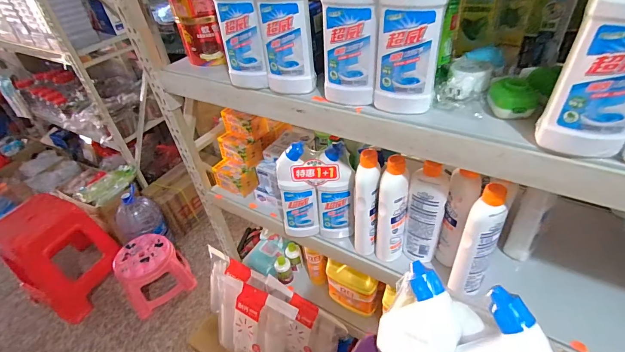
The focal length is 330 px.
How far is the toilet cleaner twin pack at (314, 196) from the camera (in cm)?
73.8
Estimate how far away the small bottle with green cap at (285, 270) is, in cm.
109.0
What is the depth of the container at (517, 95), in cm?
44.9
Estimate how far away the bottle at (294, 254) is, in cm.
113.2
